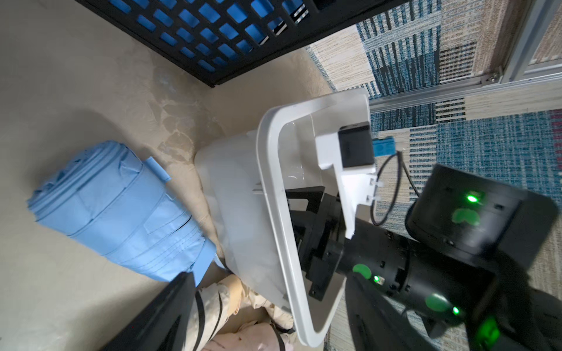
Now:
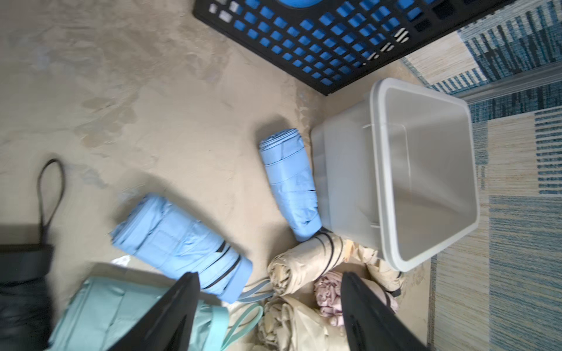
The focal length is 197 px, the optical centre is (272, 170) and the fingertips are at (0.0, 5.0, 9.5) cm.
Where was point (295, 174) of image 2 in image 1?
[138, 224]
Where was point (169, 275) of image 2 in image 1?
out of view
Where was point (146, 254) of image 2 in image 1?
out of view
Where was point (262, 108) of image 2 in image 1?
[71, 98]
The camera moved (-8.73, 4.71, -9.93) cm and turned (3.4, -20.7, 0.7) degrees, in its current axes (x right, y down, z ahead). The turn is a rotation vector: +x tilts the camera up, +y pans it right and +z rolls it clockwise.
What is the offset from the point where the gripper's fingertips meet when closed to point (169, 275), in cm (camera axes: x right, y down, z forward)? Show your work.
In image 1: out of view, so can't triangulate
Depth by eye ≈ 20.6 cm
Right of the camera ≈ -10.8 cm
Down from the camera ≈ 10.4 cm
Offset = (right, down, depth) - fingertips = (-10.8, 10.4, 20.6) - (0.0, 5.0, 9.5) = (-10.8, 5.4, 11.1) cm
Between the fingers? no
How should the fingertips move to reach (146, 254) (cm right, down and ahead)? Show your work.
In image 1: out of view, so can't triangulate
Depth by eye ≈ 18.8 cm
Right of the camera ≈ -12.0 cm
Down from the camera ≈ 7.6 cm
Offset = (right, down, depth) - fingertips = (-12.0, 7.6, 18.8) - (0.0, 5.0, 9.5) = (-12.0, 2.6, 9.3) cm
Between the fingers? no
